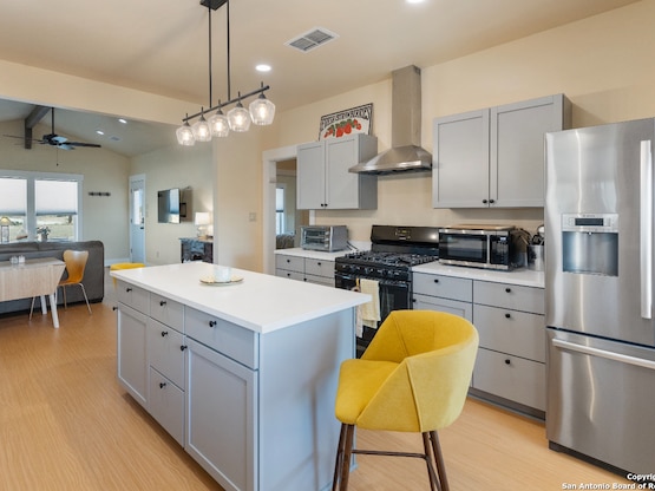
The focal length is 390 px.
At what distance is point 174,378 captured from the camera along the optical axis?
207 centimetres

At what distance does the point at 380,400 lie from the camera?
1.37 metres

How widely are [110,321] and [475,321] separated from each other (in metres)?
4.17

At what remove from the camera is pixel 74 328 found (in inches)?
172

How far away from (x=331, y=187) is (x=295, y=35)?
60.6 inches

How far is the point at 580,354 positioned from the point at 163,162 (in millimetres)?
8659

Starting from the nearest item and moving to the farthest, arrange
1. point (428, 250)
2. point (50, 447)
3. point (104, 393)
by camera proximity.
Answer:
1. point (50, 447)
2. point (104, 393)
3. point (428, 250)

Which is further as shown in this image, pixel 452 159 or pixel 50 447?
pixel 452 159

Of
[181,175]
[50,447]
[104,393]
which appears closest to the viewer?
[50,447]

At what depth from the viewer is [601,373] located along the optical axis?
204cm

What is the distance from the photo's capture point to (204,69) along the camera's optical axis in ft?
12.1

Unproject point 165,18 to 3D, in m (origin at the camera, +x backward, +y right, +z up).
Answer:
(-2.74, -1.15, 1.61)

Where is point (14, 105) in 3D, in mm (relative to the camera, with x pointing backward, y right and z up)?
(-6915, -5680, 2539)

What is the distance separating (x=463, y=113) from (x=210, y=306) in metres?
2.47

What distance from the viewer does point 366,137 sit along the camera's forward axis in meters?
4.01

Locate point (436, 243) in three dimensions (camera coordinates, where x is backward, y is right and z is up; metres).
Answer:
(-3.60, 0.98, 0.02)

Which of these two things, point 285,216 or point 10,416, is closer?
point 10,416

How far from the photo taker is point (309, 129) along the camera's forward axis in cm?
486

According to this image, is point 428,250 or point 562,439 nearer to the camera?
point 562,439

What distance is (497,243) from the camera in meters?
2.88

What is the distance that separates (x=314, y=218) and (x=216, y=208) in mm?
1286

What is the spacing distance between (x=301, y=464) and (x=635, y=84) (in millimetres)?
3074

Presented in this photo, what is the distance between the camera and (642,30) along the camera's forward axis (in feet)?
8.63
